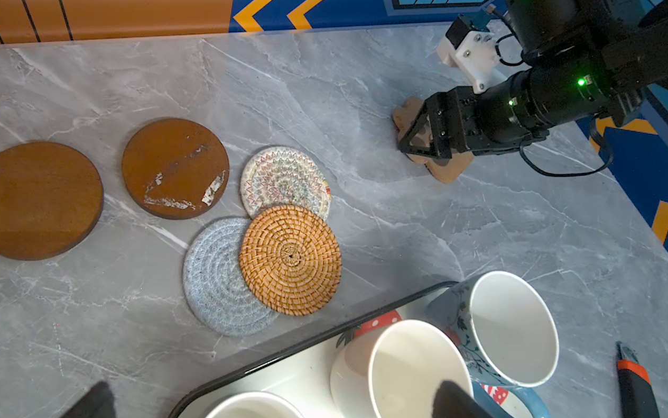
depth from camera for point (292, 152)
Report lengths in centimeters. Answer: 41.9 centimetres
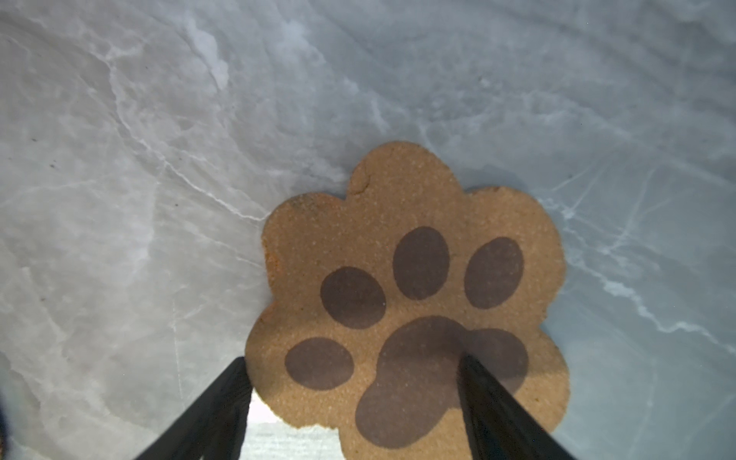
depth from camera for point (125, 277)
Report lengths in centimeters. Answer: 10.3 centimetres
